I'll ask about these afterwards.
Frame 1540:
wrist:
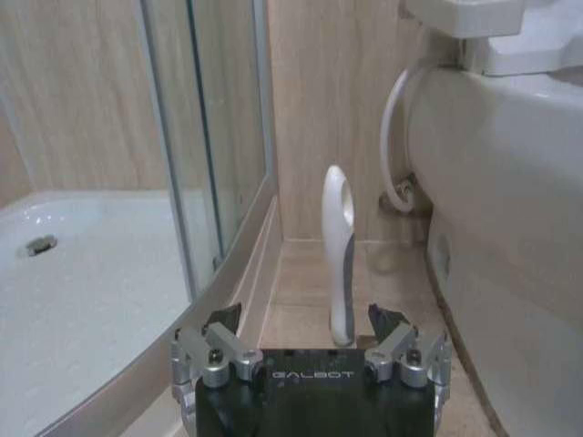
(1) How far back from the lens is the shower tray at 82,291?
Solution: 711 mm
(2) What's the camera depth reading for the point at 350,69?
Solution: 773 mm
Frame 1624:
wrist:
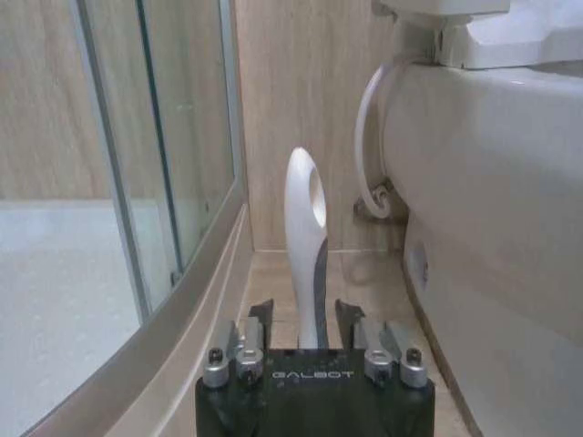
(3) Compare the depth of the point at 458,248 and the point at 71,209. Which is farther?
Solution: the point at 71,209
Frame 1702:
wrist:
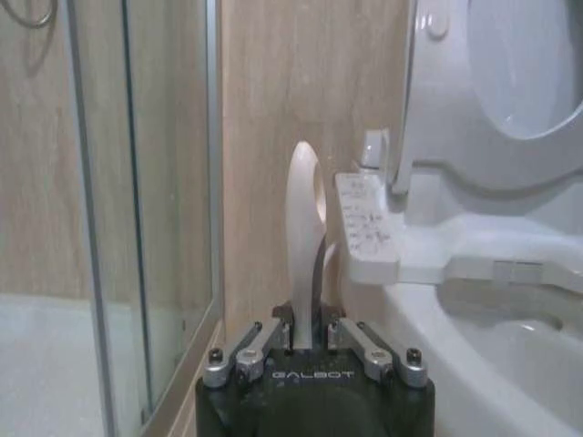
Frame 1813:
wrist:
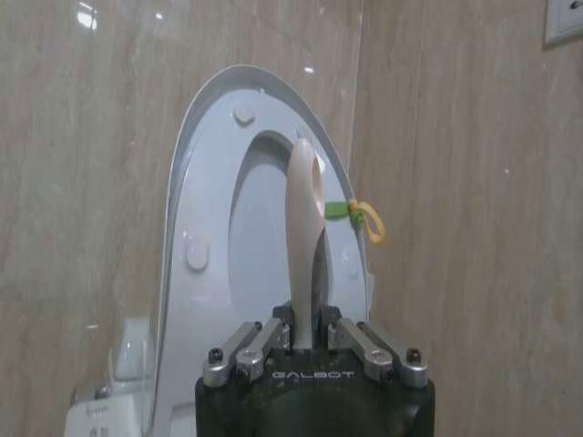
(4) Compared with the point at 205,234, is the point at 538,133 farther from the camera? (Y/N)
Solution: Y
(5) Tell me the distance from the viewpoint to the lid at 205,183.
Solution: 420 mm
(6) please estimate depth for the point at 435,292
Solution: 738 mm
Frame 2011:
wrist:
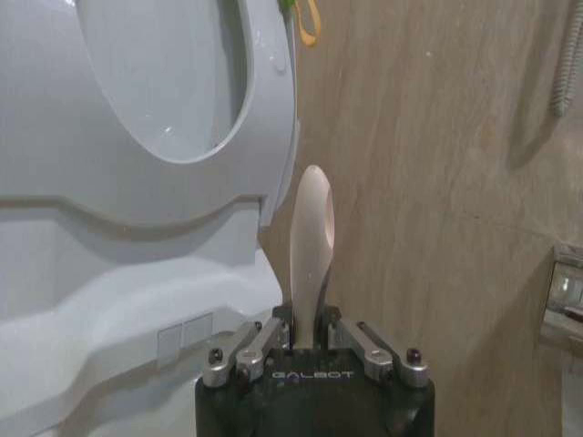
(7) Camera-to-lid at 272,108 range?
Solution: 427 mm
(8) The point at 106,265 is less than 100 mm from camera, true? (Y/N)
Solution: N
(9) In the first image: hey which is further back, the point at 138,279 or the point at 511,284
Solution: the point at 138,279
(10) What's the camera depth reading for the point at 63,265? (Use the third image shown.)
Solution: 938 mm
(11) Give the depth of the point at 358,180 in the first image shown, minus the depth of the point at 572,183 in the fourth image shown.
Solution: 341 mm
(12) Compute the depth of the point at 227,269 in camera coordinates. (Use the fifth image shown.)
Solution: 468 mm
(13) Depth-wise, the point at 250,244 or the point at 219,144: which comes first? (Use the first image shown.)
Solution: the point at 219,144
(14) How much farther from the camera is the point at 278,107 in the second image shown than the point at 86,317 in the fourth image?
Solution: 237 mm
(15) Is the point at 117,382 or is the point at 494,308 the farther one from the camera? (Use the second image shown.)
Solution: the point at 494,308
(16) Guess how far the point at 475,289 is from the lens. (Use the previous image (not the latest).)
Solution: 665 mm
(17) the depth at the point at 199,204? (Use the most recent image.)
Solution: 389 mm
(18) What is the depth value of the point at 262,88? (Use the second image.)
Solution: 754 mm
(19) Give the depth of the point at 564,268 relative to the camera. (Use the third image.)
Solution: 493 mm
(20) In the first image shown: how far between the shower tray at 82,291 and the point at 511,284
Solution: 893 mm
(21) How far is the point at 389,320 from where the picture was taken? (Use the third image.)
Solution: 462 mm
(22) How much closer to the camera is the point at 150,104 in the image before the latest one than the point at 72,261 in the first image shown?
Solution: 187 mm
